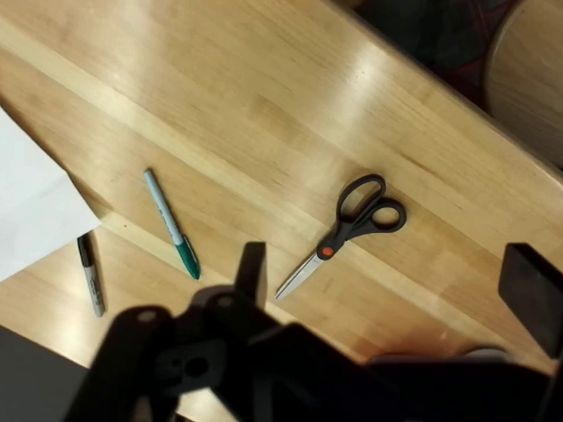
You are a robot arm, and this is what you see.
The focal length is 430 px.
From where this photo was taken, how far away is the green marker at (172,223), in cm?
I'd say 47.3 cm.
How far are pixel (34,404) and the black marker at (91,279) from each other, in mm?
~412 mm
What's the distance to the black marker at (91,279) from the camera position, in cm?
Close to 53.4 cm.
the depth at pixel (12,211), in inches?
The depth is 20.0 in.
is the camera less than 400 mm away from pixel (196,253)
No
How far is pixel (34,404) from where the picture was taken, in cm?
Estimated at 78.3 cm.
